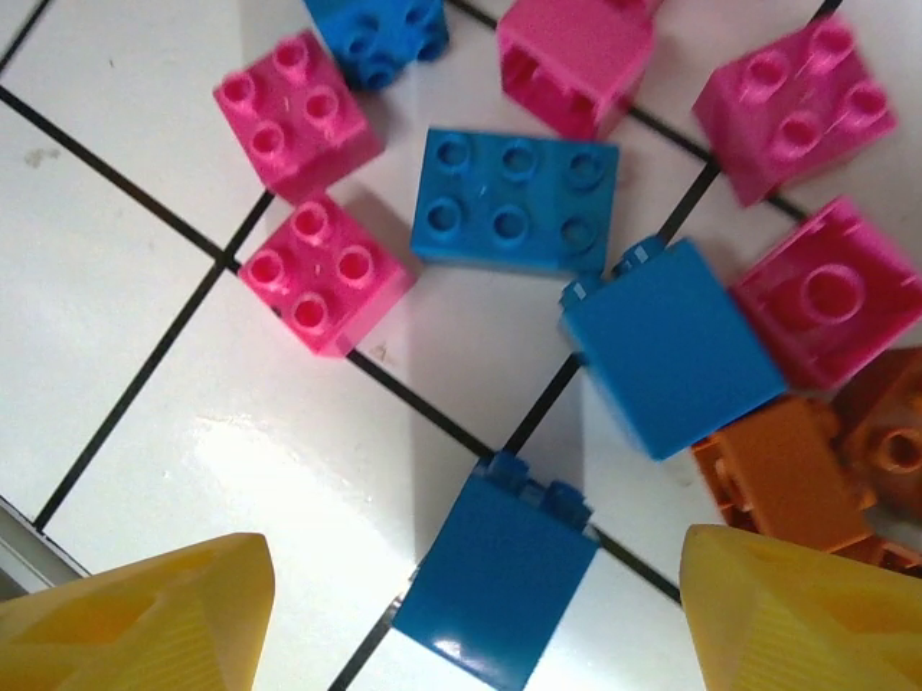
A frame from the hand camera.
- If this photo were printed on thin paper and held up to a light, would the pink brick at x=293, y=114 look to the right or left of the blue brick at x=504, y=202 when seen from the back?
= right
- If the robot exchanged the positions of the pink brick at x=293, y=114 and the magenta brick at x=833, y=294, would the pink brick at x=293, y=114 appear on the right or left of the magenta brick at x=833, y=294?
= right
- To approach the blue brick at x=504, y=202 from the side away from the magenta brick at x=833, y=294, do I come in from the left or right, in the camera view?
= left
